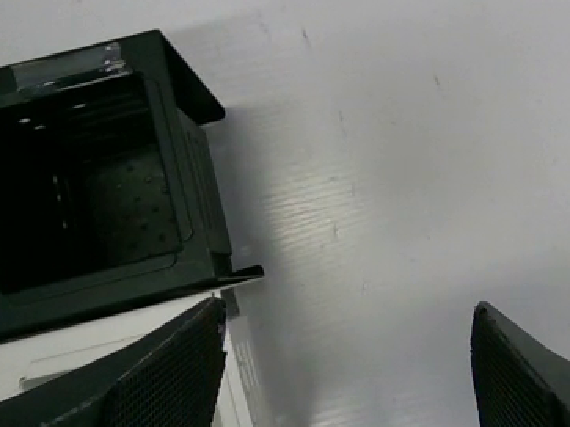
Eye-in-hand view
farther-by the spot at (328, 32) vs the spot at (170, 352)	27.4 cm
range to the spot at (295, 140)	38.6 cm
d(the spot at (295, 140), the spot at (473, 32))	13.1 cm
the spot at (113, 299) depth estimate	25.5 cm
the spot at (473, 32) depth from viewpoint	37.8 cm
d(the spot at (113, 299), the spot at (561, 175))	27.0 cm
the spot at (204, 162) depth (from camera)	35.4 cm
